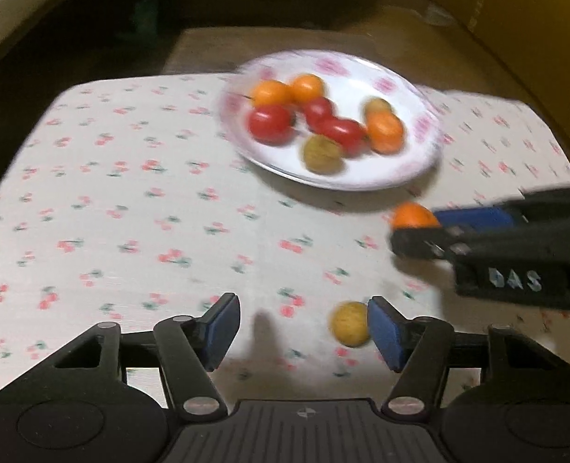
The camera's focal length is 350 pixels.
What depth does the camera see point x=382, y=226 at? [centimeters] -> 24.2
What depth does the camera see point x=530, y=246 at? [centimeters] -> 9.8
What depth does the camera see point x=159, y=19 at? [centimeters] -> 85.2
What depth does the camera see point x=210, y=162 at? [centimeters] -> 26.6
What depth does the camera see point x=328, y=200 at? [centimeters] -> 25.3
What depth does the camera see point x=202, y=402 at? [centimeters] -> 6.3
